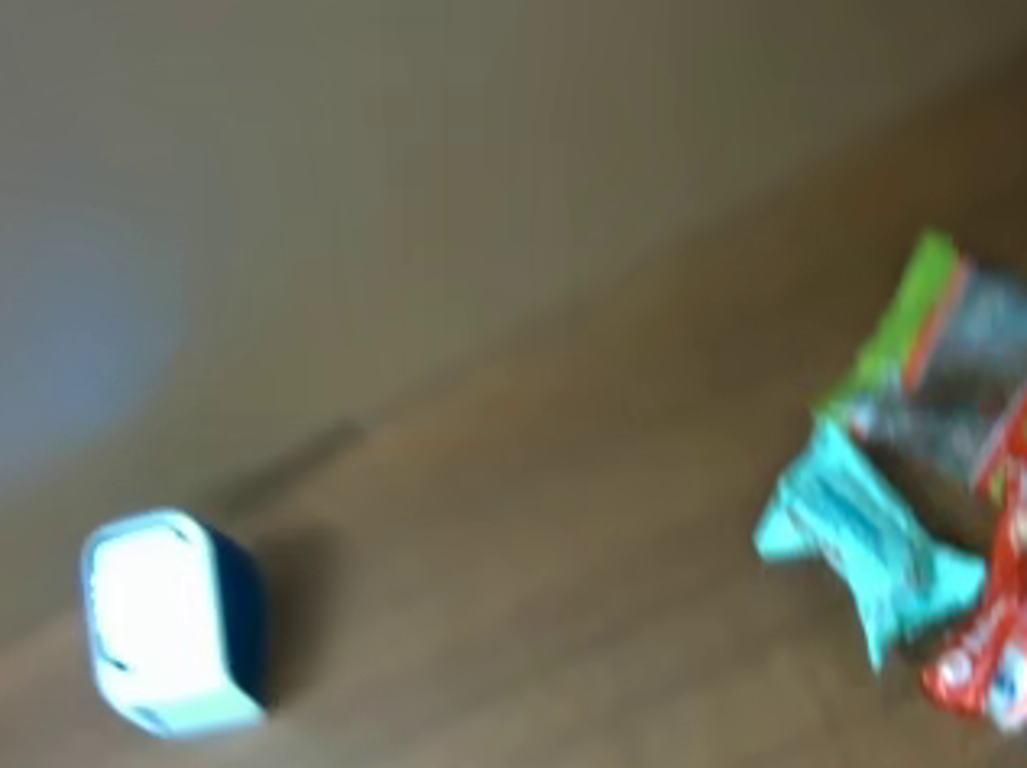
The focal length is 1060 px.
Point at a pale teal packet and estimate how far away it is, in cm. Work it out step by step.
Position in the image: (837, 516)
Endpoints: (781, 479), (938, 625)
Size in the image = √((938 − 781)² + (625 − 479)²) = 214 px
Physical size ≈ 11.1 cm
Distance from the camera = focal length × physical size / size in the image = 1060 × 11.1 / 214 = 55.0 cm
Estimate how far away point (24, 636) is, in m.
0.78
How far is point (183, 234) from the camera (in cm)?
56.3
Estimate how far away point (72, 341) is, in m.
0.59
